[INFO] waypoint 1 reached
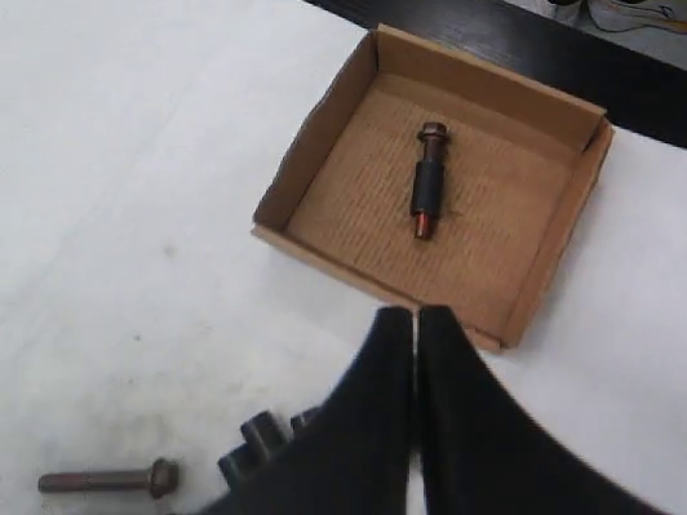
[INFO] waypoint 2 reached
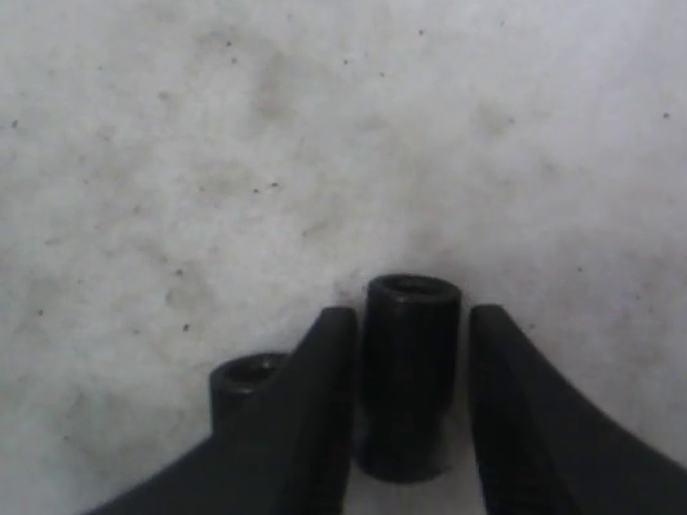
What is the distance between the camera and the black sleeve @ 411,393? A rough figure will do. about 4 inches
